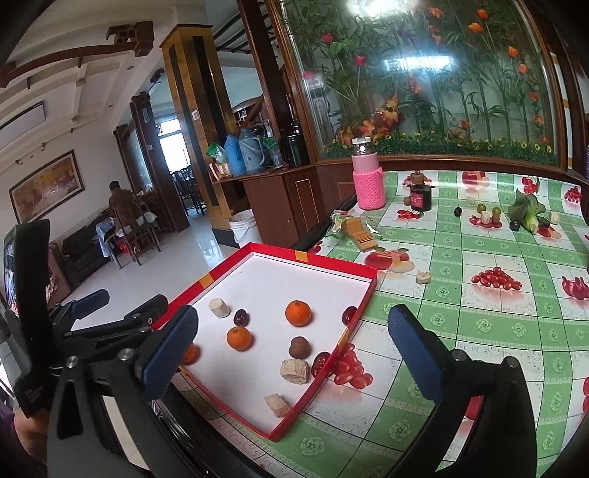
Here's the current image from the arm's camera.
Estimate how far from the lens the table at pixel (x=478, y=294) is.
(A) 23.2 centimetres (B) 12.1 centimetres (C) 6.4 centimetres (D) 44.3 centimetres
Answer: A
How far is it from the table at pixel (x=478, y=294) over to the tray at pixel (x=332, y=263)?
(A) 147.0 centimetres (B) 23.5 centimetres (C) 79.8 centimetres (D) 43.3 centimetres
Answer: B
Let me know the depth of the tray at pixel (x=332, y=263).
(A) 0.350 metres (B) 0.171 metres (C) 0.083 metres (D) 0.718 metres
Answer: A
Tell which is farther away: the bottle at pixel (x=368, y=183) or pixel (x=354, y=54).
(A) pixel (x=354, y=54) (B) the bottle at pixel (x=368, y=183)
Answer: A
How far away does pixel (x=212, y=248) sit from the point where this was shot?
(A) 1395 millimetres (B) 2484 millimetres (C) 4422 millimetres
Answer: B
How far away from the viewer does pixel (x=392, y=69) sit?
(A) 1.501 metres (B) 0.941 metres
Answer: B
